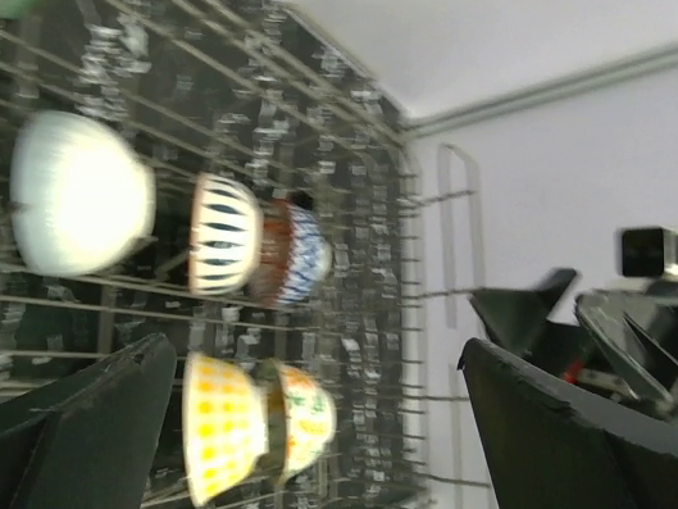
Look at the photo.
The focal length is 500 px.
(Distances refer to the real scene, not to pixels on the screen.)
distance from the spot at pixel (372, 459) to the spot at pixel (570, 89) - 718 mm
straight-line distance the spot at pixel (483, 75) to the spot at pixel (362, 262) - 409 mm
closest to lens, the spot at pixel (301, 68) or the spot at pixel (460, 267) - The spot at pixel (301, 68)
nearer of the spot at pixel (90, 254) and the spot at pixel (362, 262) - The spot at pixel (90, 254)
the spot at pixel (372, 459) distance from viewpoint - 775 mm
